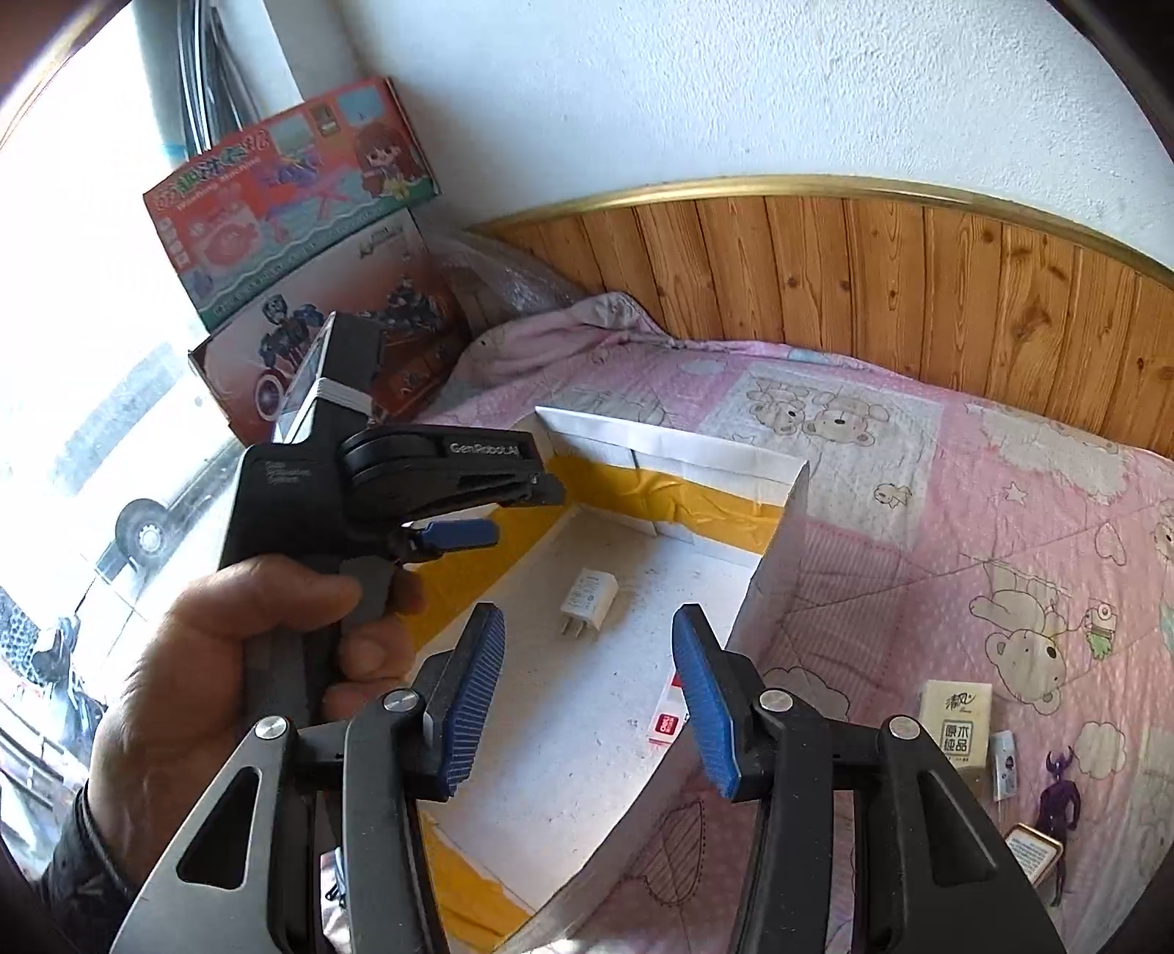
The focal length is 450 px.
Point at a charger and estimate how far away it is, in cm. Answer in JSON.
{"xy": [587, 602], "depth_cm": 33.6}
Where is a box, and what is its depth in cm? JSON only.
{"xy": [660, 448], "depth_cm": 30.0}
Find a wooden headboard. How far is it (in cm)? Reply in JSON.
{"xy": [916, 293], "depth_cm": 35.7}
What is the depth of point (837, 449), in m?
0.390
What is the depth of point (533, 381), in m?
0.629
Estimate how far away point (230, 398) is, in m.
0.487
